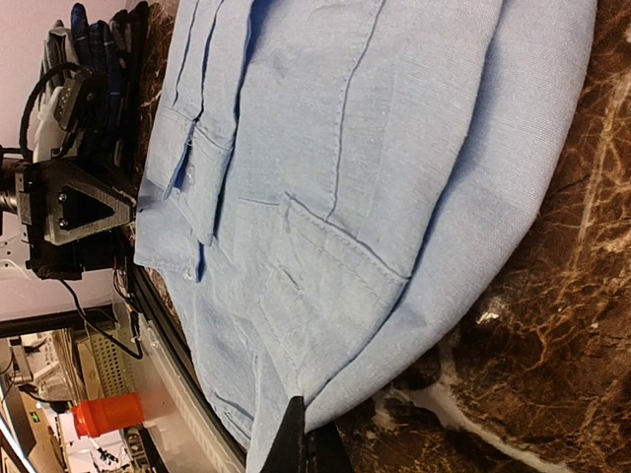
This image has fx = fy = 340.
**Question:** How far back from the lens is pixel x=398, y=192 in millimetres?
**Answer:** Approximately 84 millimeters

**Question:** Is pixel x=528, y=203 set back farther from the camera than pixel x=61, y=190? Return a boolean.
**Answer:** False

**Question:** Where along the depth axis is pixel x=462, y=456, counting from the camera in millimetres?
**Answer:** Approximately 82 millimeters

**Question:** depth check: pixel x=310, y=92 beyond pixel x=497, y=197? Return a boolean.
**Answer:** True

